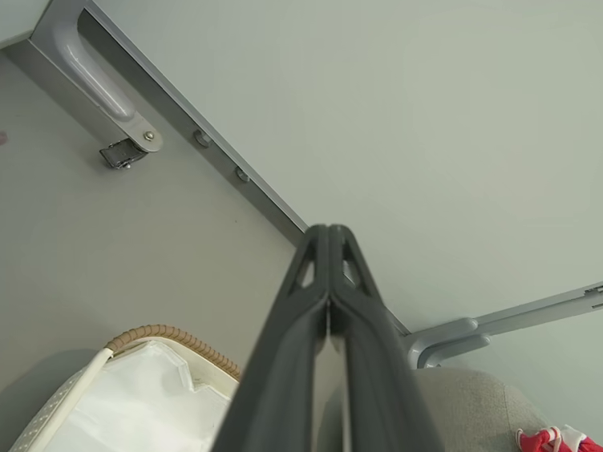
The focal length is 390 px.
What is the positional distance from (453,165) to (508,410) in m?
0.387

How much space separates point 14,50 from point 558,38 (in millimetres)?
752

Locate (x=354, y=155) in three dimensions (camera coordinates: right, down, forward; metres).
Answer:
(0.095, -0.125, 0.665)

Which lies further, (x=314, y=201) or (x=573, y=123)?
(x=314, y=201)

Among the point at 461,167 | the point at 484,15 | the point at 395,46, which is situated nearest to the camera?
the point at 484,15

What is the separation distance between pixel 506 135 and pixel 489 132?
0.026m

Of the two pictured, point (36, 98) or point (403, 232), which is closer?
point (36, 98)

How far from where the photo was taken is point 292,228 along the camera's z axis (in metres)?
0.890

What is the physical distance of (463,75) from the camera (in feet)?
1.774

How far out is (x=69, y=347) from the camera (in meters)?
0.470

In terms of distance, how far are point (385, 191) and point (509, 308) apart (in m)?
0.413

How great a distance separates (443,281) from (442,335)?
0.573 ft

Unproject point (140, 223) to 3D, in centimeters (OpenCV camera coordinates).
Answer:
(-24.4, -0.5, 60.6)

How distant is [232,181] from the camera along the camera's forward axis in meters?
0.802

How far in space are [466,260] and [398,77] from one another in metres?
0.405

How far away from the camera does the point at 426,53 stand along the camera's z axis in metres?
0.532

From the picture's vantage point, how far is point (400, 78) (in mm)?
564

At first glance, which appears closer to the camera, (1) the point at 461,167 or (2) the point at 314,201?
(1) the point at 461,167

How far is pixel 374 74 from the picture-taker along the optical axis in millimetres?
568

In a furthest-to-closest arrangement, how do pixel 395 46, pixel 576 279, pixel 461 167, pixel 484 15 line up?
pixel 576 279
pixel 461 167
pixel 395 46
pixel 484 15

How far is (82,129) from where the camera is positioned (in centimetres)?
59.0

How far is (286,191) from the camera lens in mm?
750

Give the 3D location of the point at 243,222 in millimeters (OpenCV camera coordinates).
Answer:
(-112, -10, 783)
